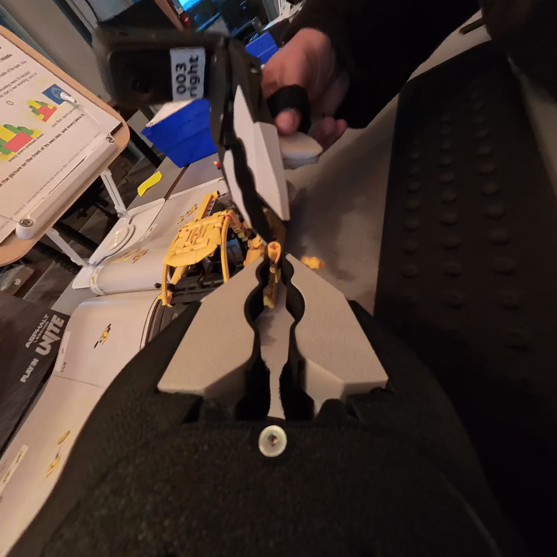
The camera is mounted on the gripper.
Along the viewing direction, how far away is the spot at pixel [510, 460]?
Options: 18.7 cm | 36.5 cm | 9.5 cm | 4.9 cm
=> 9.5 cm
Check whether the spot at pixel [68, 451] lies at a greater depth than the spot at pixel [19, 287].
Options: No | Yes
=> No
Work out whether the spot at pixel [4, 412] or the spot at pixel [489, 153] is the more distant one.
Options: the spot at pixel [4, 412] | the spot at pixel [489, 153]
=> the spot at pixel [4, 412]
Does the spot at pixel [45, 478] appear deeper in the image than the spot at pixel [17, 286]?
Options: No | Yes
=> No
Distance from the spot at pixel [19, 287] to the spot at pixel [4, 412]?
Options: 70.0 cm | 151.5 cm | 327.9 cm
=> 327.9 cm
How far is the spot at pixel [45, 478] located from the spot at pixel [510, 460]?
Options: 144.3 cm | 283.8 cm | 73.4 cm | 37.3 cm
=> 37.3 cm
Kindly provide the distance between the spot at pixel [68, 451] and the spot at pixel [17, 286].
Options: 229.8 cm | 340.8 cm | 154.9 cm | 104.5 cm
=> 340.8 cm
